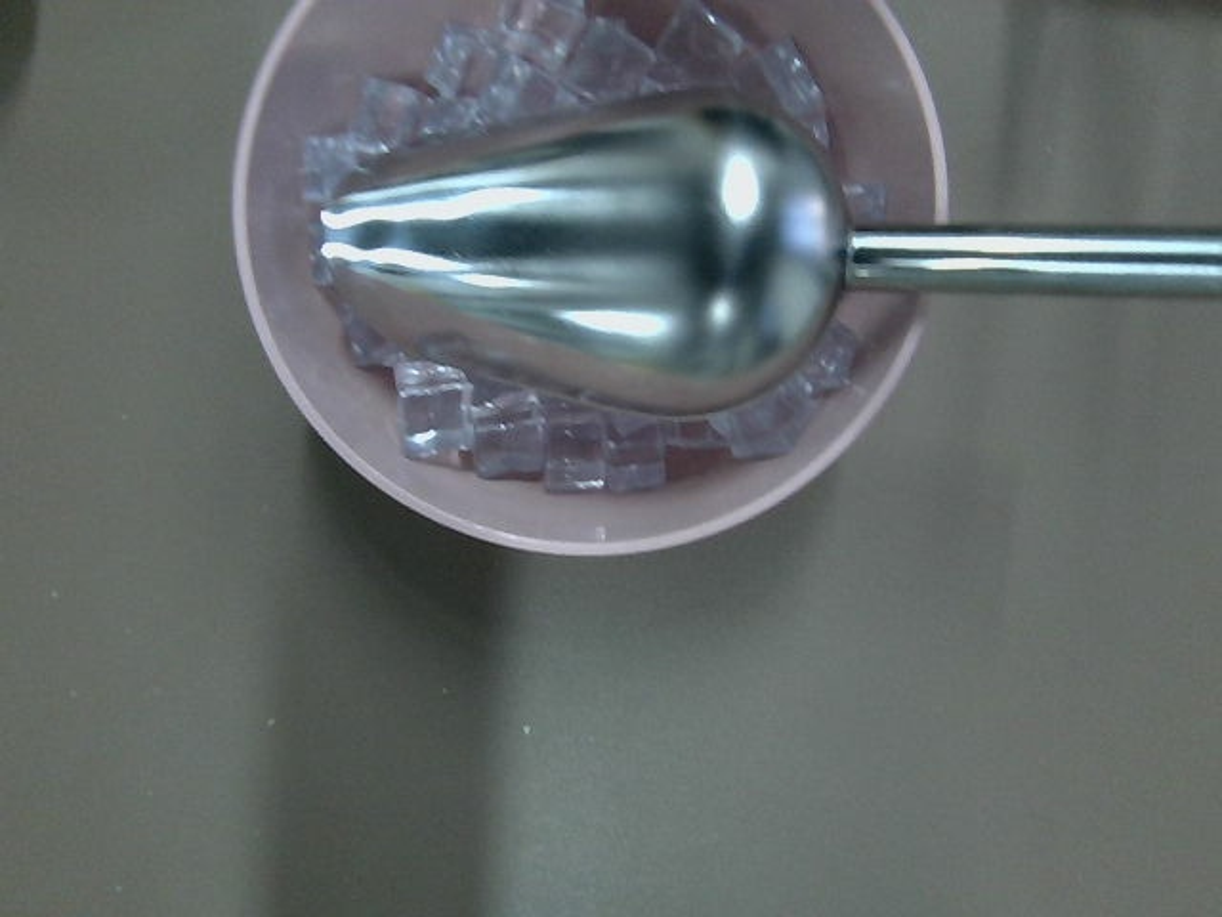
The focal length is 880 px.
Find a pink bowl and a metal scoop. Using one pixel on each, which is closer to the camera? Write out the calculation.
Pink bowl: pixel (333, 42), depth ~ 26.0 cm
Metal scoop: pixel (652, 256), depth ~ 23.5 cm
Compare the depths: 23.5 < 26.0
Answer: metal scoop
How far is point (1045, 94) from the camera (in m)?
0.346
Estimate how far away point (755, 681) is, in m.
0.344
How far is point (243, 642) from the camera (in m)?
0.341
